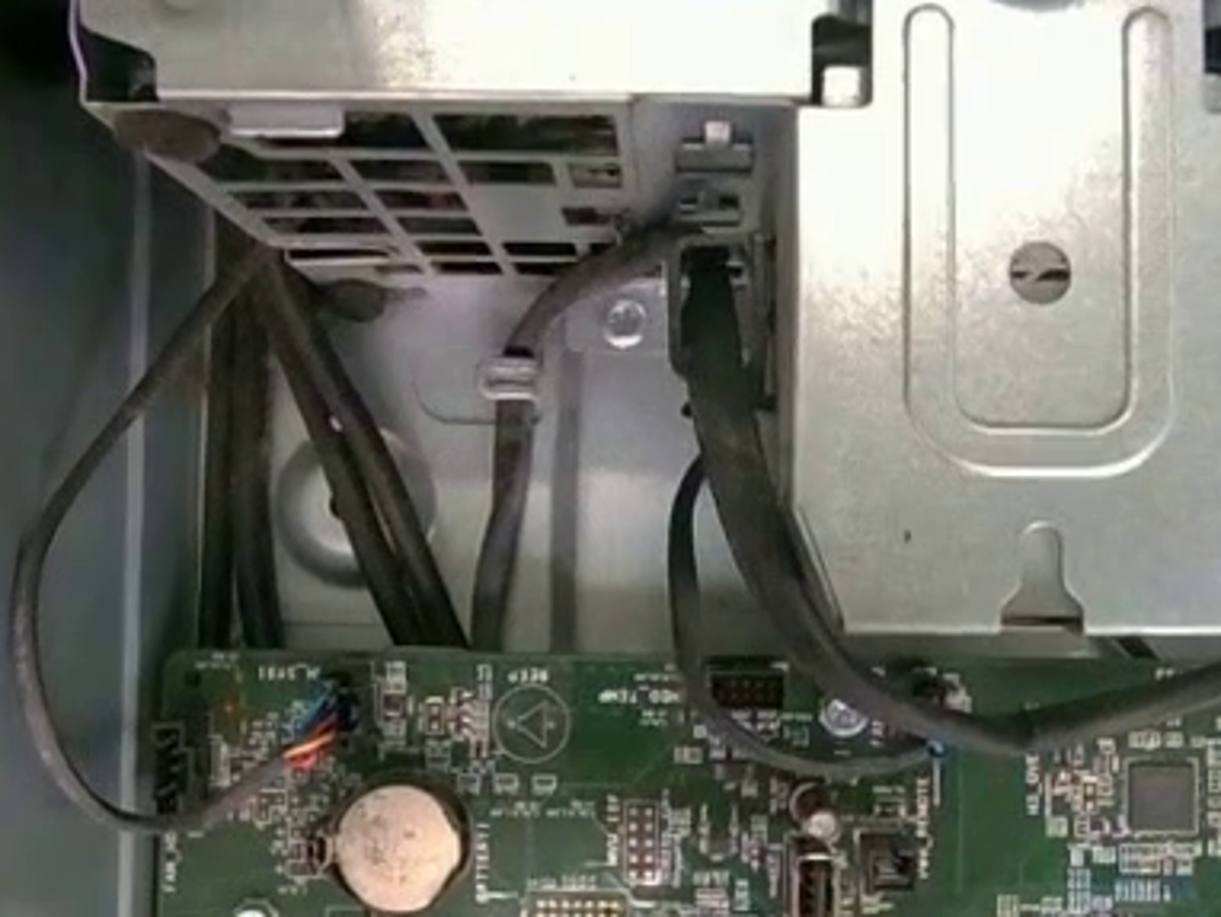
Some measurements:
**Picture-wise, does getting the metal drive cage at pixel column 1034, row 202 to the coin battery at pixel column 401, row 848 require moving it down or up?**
down

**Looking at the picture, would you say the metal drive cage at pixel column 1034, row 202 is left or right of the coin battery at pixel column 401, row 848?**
right

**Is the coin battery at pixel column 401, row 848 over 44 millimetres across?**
No

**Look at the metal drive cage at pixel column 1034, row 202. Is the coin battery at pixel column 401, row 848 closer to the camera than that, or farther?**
farther

